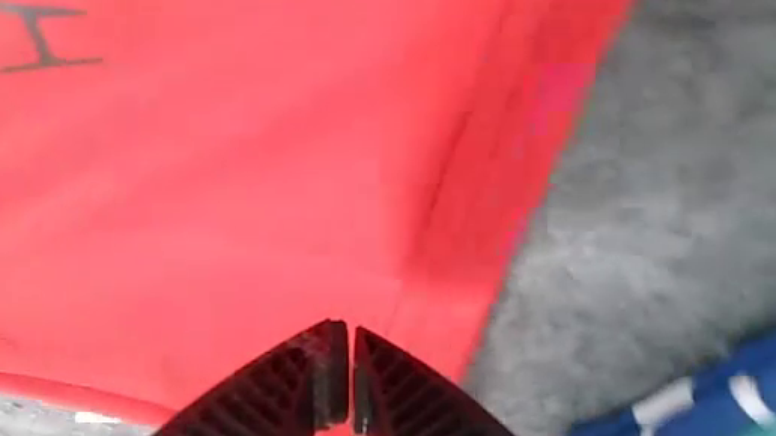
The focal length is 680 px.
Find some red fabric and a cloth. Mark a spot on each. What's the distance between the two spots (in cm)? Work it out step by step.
Red fabric: at (310, 119), depth ≈ 12.2 cm
Cloth: at (775, 370), depth ≈ 13.4 cm
Gap across the image ≈ 10.2 cm
Depth gap = 13.4 - 12.2 = 1.2 cm
Total distance = √(gap across the image² + depth gap²) = √(10.2² + 1.2²) = 10.3 cm
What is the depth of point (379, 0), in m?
0.11
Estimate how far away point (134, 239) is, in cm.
14.4
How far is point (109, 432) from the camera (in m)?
0.20
